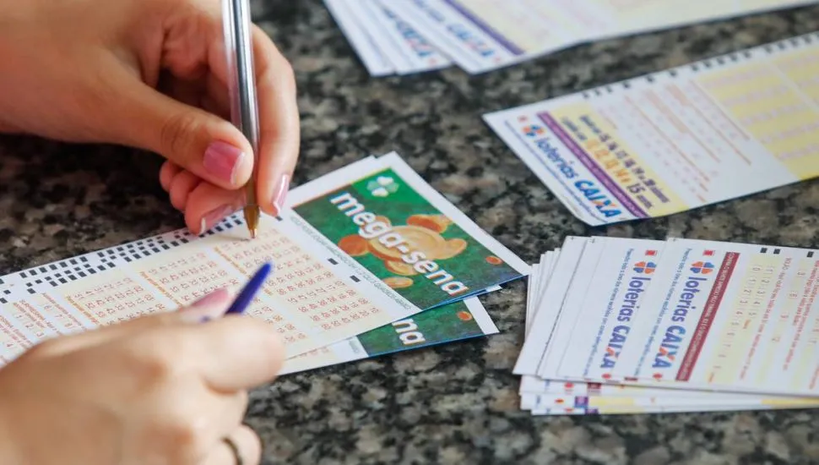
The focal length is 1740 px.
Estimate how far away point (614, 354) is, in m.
0.799
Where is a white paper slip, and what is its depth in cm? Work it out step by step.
Location: (602, 310)
Endpoints: (565, 378), (641, 239)
Size in the image = √((641 − 565)² + (378 − 239)²) = 158 px
Physical size ≈ 7.5 cm
Depth = focal length × physical size ÷ size in the image = 1740 × 7.5 ÷ 158 = 82.6 cm
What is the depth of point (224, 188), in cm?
89.4
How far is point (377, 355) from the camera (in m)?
0.813
